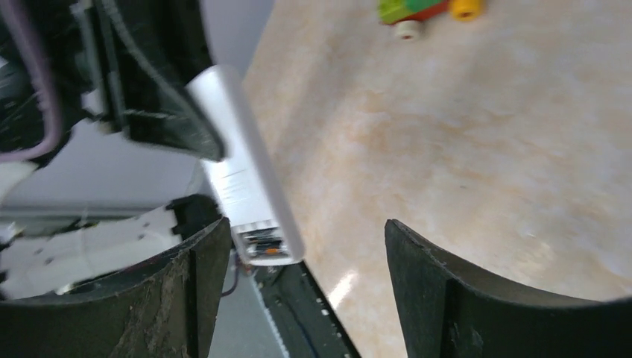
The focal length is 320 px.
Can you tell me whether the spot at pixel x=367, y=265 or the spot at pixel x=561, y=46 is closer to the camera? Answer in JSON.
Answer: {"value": "spot at pixel x=561, y=46"}
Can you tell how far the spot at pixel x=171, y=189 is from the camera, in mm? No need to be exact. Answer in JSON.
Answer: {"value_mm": 812}
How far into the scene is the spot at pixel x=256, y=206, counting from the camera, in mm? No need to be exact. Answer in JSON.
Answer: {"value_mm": 206}
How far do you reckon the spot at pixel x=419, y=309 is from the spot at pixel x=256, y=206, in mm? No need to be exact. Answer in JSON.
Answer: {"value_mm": 129}
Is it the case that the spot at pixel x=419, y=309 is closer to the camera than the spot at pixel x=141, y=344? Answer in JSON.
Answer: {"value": false}
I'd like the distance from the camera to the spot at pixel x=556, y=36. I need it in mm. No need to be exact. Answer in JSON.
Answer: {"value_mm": 261}
